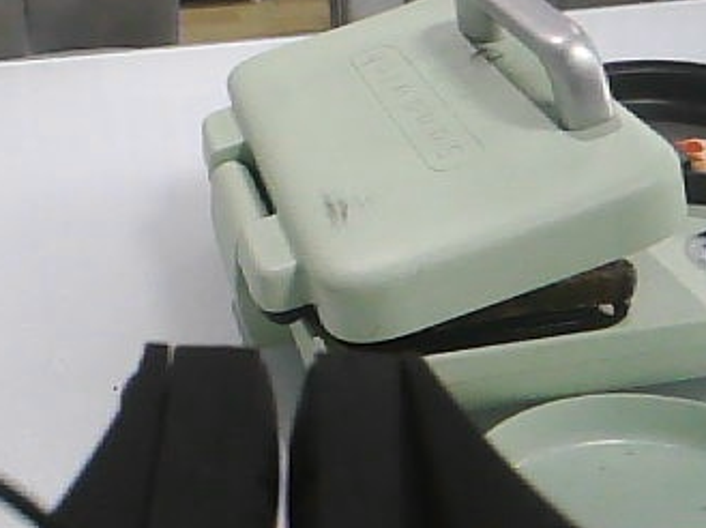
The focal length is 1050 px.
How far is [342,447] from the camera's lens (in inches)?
3.91

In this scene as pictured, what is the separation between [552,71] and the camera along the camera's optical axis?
465 millimetres

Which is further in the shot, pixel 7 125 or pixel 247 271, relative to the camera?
pixel 7 125

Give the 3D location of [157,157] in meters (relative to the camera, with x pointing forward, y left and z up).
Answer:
(0.738, 0.139, 0.075)

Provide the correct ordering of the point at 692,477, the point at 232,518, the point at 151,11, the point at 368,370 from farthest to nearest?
1. the point at 151,11
2. the point at 692,477
3. the point at 368,370
4. the point at 232,518

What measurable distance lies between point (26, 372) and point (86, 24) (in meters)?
1.328

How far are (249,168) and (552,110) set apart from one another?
0.162m

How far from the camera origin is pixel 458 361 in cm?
45.0

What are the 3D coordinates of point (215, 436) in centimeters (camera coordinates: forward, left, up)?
(9.5, 1.2, -1.5)

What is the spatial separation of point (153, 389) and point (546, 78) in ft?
1.423

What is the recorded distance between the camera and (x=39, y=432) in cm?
49.0

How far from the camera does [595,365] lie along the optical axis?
1.552 ft

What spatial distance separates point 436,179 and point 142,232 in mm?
251

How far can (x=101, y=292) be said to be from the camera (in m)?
0.589

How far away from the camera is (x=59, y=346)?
54.6cm

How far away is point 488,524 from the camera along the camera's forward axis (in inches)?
3.18

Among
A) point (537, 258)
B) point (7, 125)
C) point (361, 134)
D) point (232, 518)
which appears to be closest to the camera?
point (232, 518)

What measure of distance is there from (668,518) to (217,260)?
289 mm

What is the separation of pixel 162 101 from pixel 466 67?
1.169 feet

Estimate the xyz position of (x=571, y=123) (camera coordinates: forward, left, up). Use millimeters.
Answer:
(466, -96, 62)

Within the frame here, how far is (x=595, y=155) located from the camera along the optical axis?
1.475ft

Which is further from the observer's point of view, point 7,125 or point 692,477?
point 7,125

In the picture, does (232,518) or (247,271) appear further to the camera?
(247,271)
